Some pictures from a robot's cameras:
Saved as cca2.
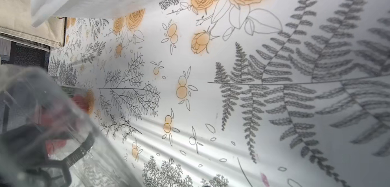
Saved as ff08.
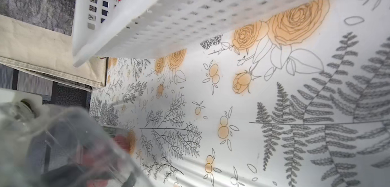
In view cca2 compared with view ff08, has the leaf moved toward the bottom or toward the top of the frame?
toward the top
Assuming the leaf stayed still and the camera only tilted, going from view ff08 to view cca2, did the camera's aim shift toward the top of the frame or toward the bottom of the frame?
toward the bottom of the frame
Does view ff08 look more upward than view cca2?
yes
